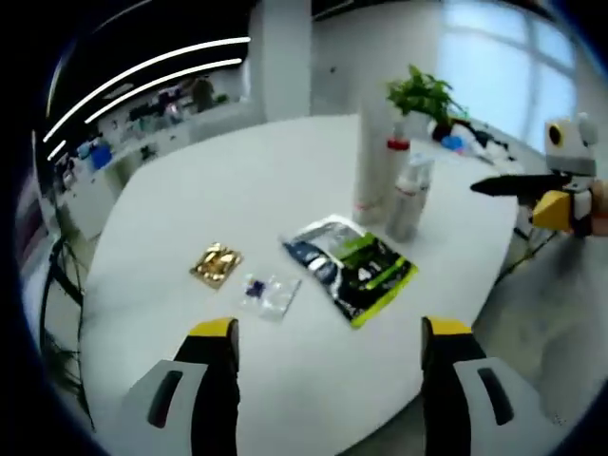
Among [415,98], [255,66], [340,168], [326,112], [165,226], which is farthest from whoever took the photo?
[326,112]

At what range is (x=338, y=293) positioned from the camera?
0.217m

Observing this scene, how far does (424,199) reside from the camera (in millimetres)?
259

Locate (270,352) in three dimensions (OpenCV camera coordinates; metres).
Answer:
(-0.052, 0.116, 0.167)

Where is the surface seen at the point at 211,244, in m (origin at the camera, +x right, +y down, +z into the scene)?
(-0.171, 0.017, 0.274)

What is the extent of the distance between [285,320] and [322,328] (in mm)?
39

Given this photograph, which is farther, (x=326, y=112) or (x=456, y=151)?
(x=326, y=112)

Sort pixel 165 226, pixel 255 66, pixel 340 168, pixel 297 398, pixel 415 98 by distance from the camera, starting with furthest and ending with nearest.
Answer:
pixel 255 66, pixel 415 98, pixel 340 168, pixel 165 226, pixel 297 398

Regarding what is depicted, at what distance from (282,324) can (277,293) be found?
0.131 ft

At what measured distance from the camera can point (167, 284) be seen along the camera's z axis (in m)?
0.213

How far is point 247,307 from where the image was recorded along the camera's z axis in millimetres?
203

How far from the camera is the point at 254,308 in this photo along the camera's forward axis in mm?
203

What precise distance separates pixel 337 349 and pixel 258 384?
8.5cm

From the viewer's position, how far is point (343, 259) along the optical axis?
252 mm

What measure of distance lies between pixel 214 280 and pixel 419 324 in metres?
0.251

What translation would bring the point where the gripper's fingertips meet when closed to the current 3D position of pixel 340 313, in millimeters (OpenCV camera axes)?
(21, 34, 78)

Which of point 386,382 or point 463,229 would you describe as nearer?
point 386,382

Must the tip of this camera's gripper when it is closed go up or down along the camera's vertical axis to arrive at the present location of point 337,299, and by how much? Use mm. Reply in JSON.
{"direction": "down", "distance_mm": 21}

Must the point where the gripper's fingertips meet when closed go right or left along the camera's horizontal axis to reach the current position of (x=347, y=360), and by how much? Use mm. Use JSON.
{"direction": "right", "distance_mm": 25}

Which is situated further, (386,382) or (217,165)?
(217,165)

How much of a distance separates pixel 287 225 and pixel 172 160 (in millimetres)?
732

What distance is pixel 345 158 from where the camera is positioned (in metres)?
0.531

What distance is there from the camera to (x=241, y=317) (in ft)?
0.632

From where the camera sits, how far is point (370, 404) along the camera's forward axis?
128 millimetres

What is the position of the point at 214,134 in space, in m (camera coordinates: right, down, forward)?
(-0.704, -0.640, 1.046)

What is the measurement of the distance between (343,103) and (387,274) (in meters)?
3.076

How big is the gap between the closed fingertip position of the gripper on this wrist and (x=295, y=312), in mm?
89
